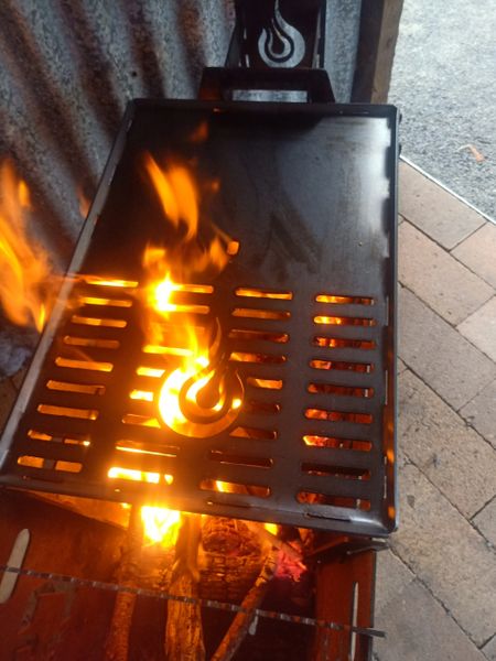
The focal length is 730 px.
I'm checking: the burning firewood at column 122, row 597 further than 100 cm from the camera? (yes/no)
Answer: No.
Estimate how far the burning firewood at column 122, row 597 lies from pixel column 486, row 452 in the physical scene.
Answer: About 57.4 cm.
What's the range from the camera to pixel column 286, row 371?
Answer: About 65.3 cm.
